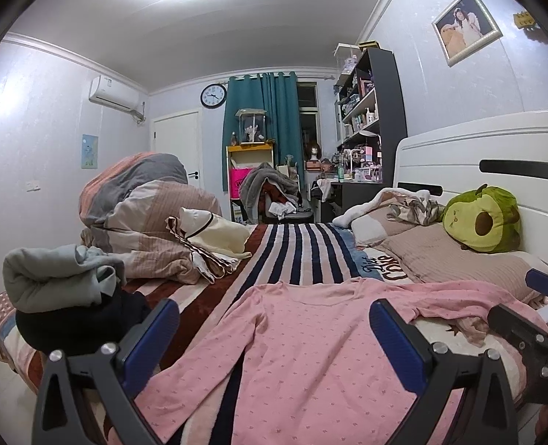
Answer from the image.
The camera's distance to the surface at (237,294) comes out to 60.1 cm.
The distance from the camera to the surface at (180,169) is 96.0 cm.
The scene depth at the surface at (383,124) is 150.0 cm.
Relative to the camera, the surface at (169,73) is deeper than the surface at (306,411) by 238.0 cm.
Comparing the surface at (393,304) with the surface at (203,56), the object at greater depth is the surface at (203,56).
